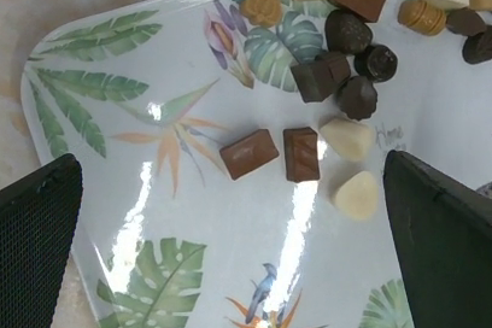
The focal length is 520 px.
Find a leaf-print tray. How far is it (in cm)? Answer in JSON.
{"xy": [244, 285], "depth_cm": 36.2}
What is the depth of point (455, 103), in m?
0.396
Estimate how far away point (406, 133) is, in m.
0.386
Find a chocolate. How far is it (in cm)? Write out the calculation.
Position in the image: (247, 152)
Opposite edges: (225, 166), (273, 141)
Size in pixels = √((273 - 225)² + (166 - 141)²) = 54 px
Real size ≈ 3.6 cm
Distance = focal length × real size / size in pixels = 520 × 3.6 / 54 = 34.7 cm
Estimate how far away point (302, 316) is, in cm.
37.4
